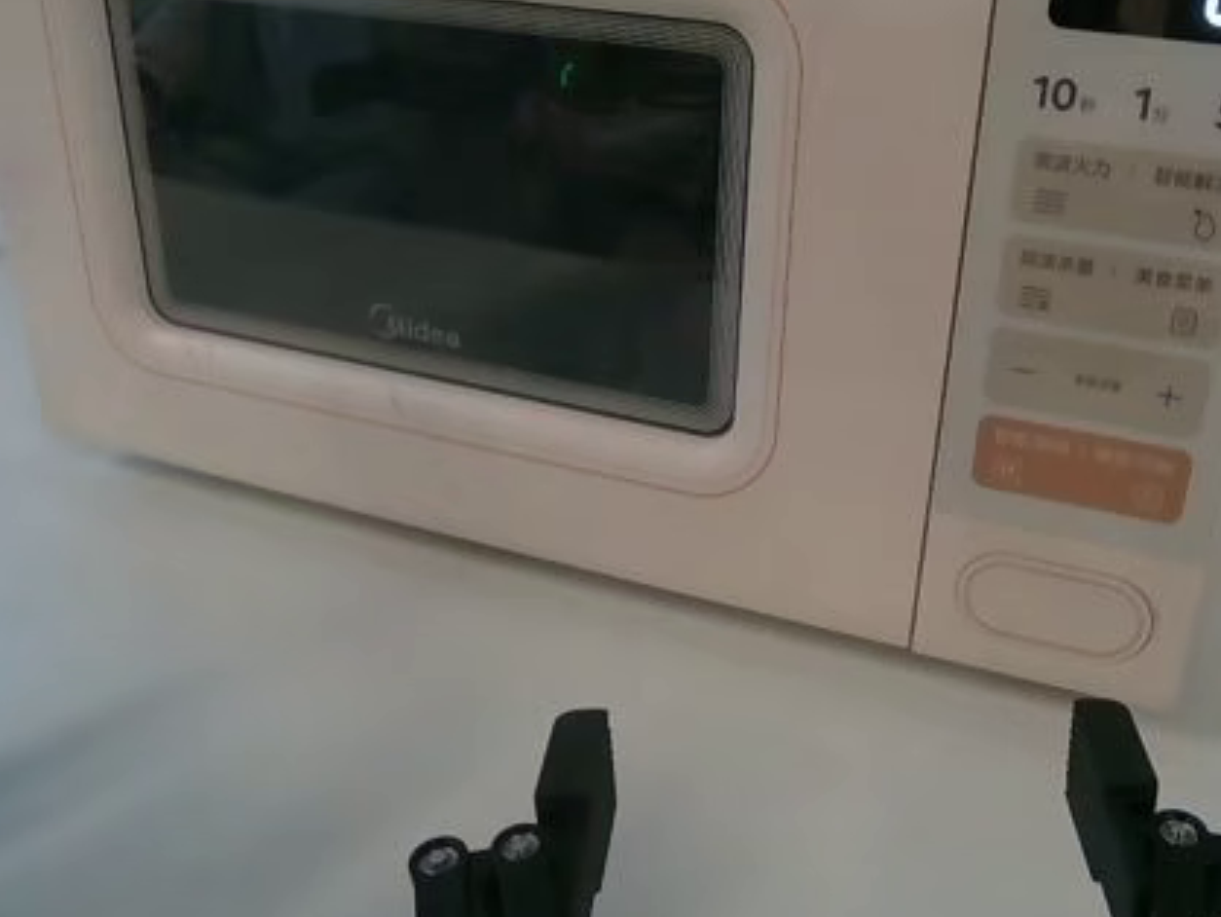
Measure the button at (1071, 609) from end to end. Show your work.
True size ≈ 5.7 cm
Opposite edges: (958, 583), (1152, 628)
Size in pixels = √((1152 - 958)² + (628 - 583)²) = 199 px
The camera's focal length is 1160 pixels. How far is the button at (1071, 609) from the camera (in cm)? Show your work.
Distance = focal length · true size / size in pixels = 1160 · 5.7 / 199 = 33.2 cm
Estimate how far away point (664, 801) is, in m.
0.311
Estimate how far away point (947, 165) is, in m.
0.303
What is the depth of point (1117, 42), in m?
0.280
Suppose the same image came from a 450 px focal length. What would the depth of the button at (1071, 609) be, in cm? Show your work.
Distance = focal length · true size / size in pixels = 450 · 5.7 / 199 = 12.9 cm
